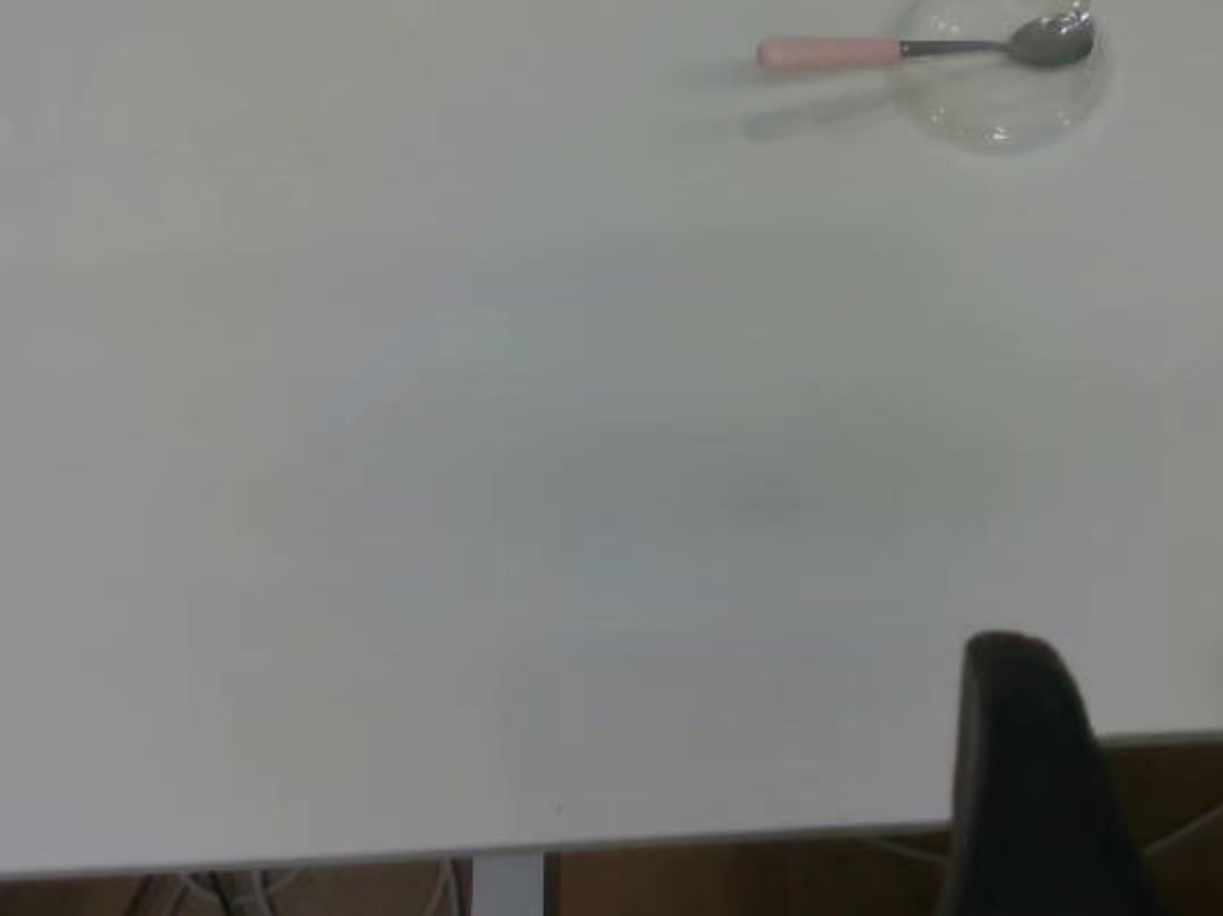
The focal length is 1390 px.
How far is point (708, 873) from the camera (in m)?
1.150
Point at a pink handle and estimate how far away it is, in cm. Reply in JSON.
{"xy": [780, 55], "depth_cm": 56.0}
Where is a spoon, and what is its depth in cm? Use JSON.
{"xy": [1053, 39], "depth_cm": 57.1}
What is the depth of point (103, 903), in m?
1.186
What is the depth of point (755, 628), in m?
0.471
